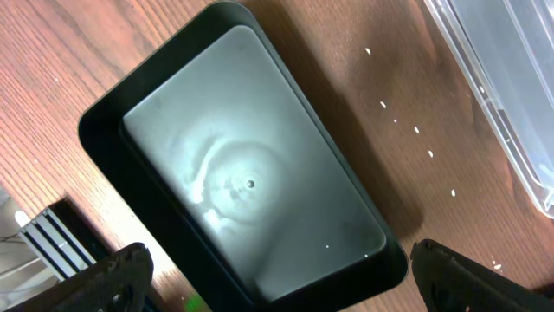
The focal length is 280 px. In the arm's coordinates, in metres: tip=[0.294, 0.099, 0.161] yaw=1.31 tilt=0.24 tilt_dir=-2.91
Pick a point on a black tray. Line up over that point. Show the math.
Black tray: at (305, 252)
Where the gripper would land: (299, 149)
Offset right in the image ≈ 0.009 m
Offset up in the image ≈ -0.107 m
Image right, in the arm's axes = (cos(yaw), sin(yaw)) = (cos(1.31), sin(1.31)) = (0.258, 0.966)
Image up, in the arm's axes = (-sin(yaw), cos(yaw)) = (-0.966, 0.258)
Move = offset right × image right + offset up × image up = 0.009 × (0.258, 0.966) + (-0.107) × (-0.966, 0.258) = (0.106, -0.019) m
Target = tip + move = (0.294, 0.099) + (0.106, -0.019) = (0.400, 0.080) m
Length of the move = √(0.106² + (-0.019)²) = 0.108 m
Already lined up (within 0.02 m)? 0.108 ≥ 0.02, so no
